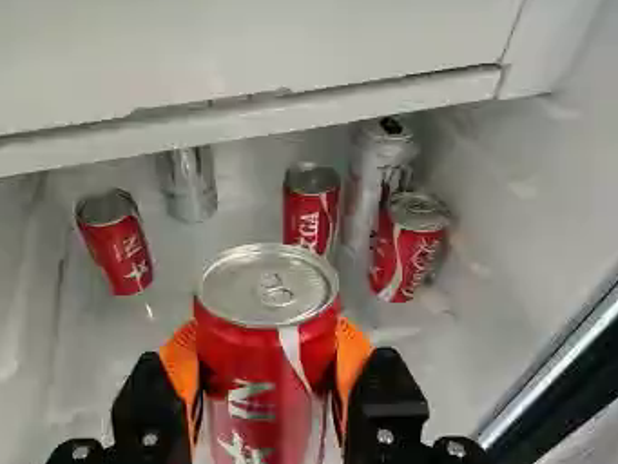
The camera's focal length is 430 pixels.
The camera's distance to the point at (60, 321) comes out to 41.7 cm.
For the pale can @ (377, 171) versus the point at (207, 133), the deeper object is the pale can @ (377, 171).
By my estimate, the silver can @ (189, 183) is 49.0 cm from the camera.
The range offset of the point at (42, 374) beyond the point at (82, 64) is 17.1 cm.
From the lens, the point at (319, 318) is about 12.7 cm away.
